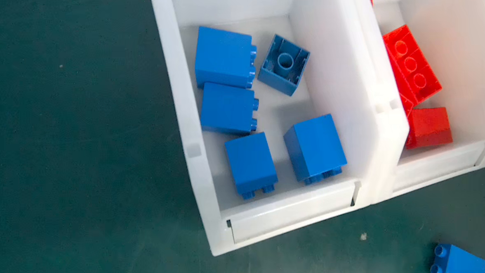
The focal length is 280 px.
<question>Width of the small blue brick at pixel (281, 71) please.</question>
<answer>Roughly 3.3 cm</answer>
<question>I need the actual distance from the small blue brick at pixel (281, 71) to the blue lego at pixel (457, 269), not the on-screen one.</question>
<answer>Roughly 21.4 cm</answer>
